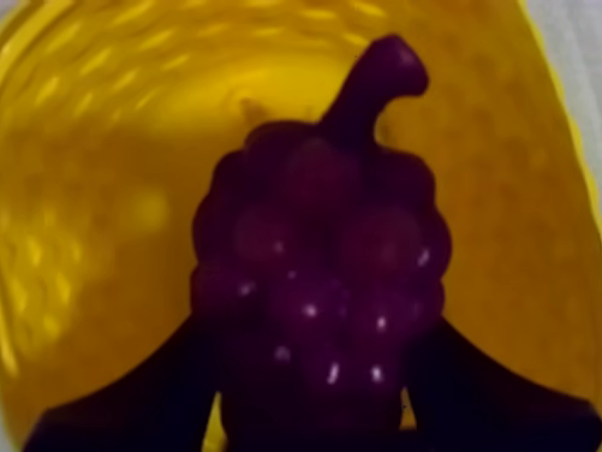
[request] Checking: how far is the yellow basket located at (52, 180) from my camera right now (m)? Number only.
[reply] 0.174
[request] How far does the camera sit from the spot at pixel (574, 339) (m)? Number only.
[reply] 0.124
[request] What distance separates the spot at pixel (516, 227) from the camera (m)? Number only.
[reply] 0.148
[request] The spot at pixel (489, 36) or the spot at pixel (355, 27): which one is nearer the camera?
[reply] spot at pixel (489, 36)
